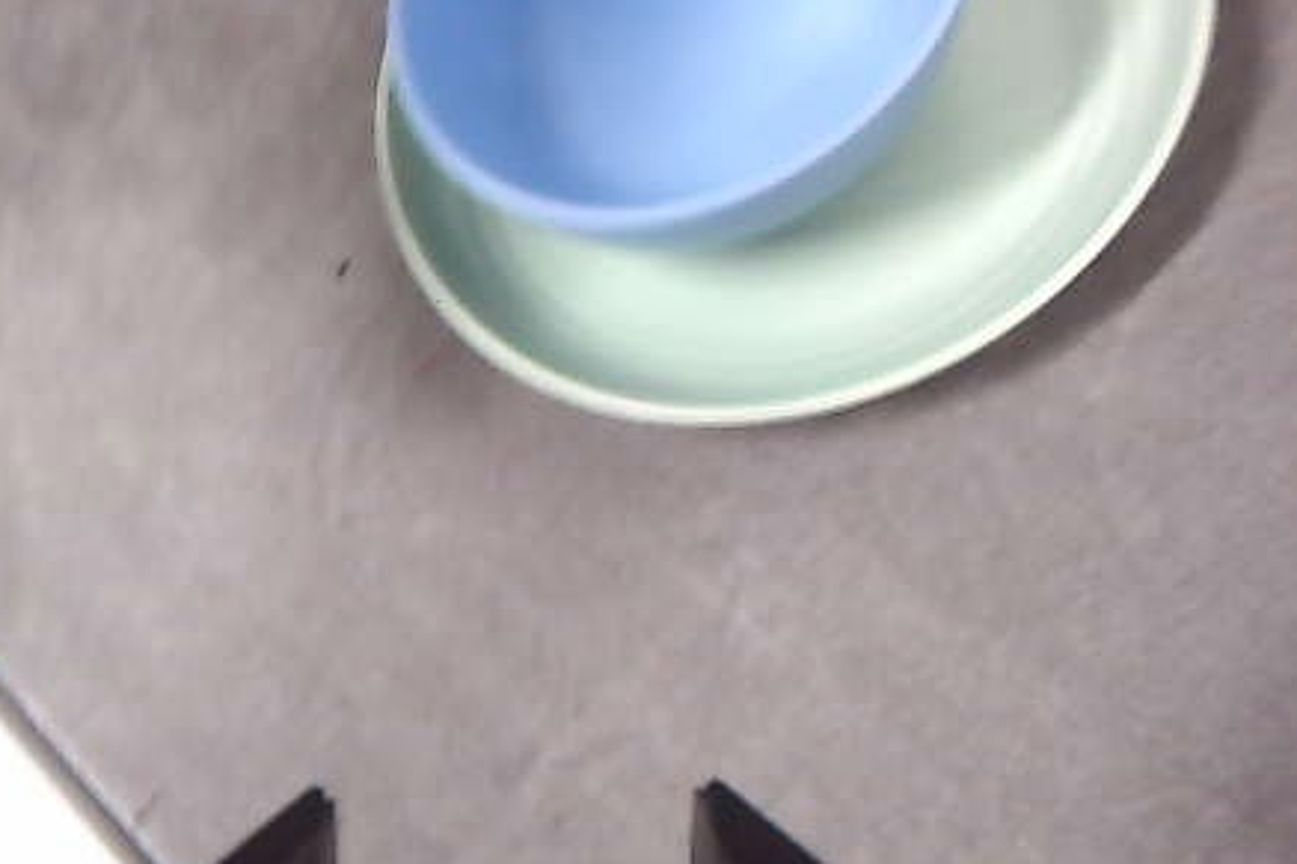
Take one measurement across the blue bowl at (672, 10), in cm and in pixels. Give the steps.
Actual size ≈ 12.8 cm
Opposite edges: (390, 22), (951, 22)
Apparent size = 951 − 390 = 561 px
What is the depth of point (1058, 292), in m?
0.31
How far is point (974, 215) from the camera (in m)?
0.32
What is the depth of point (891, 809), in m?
0.29
